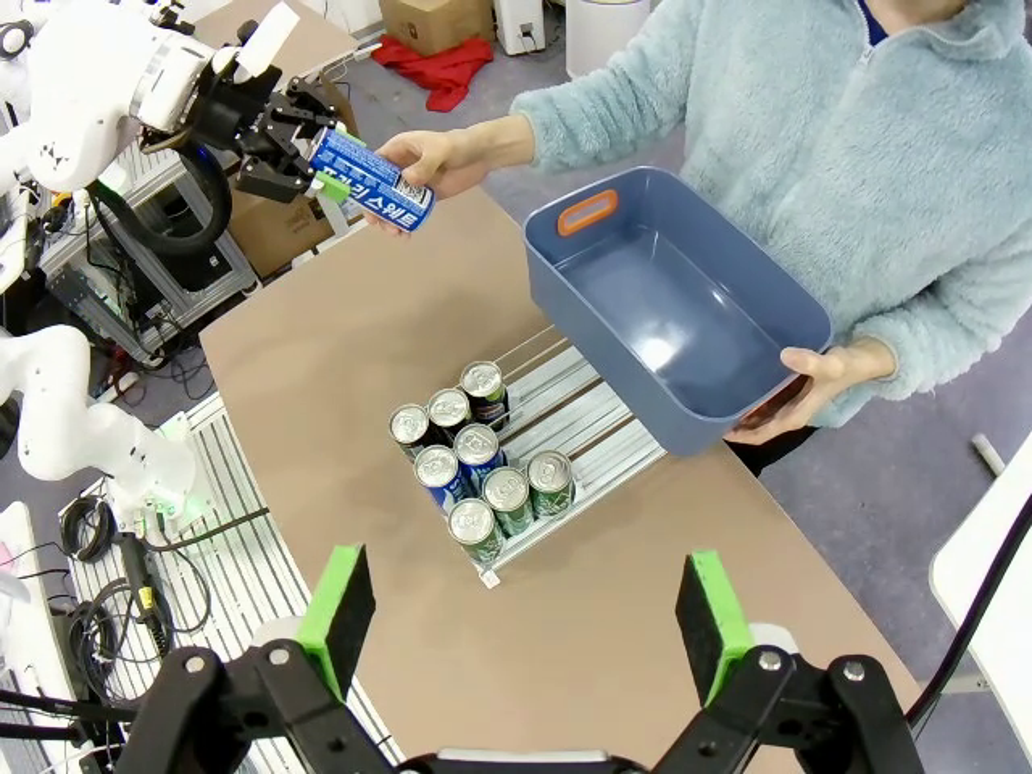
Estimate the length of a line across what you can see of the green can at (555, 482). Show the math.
Actual size ~ 4.7 cm
Endpoints: (531, 487), (572, 480)
Size in the image = sqrt((572 - 531)**2 + (487 - 480)**2) = 42 px
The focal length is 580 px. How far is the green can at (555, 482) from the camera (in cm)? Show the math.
Depth = focal length * actual size / size in the image = 580 * 4.7 / 42 = 64.9 cm
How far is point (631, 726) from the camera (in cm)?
63.2
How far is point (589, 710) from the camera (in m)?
0.646
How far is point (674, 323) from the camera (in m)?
0.608
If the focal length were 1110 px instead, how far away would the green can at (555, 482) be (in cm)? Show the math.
Depth = focal length * actual size / size in the image = 1110 * 4.7 / 42 = 124.2 cm
